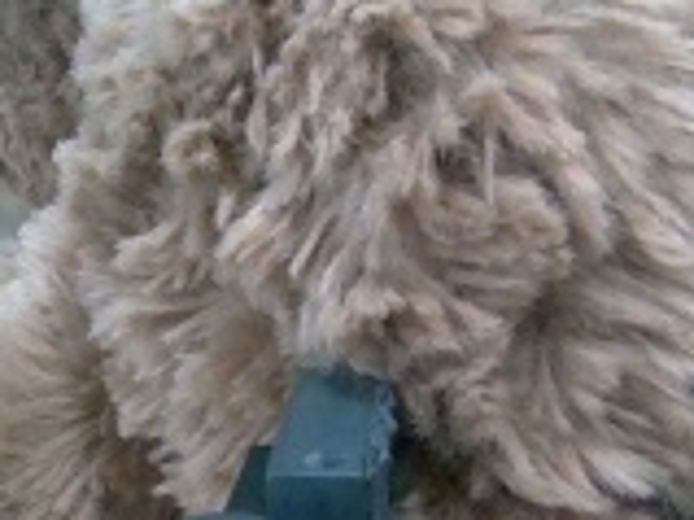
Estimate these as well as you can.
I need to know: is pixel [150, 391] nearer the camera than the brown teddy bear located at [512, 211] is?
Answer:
No
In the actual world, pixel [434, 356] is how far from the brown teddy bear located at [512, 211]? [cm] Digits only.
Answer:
1.4
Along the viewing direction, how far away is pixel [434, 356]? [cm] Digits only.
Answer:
8.0
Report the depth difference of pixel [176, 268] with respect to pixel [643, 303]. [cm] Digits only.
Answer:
2.0
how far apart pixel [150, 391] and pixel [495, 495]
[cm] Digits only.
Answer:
3.9
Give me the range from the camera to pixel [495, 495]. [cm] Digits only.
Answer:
8.0
